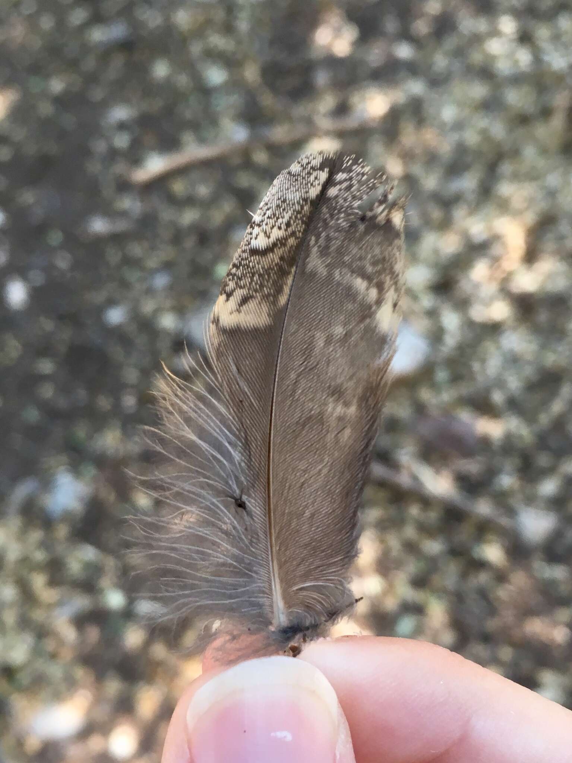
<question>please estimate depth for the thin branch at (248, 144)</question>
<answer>45.5 centimetres</answer>
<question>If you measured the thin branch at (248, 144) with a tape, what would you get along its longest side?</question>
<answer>12.0 centimetres</answer>
